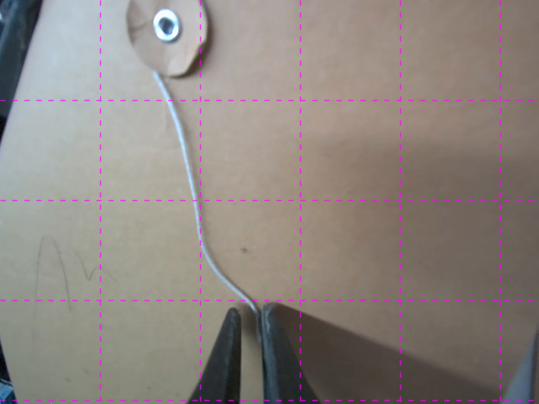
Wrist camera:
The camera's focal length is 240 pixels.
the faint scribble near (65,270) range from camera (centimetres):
12.6
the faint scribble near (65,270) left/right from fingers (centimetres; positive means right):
-9.9
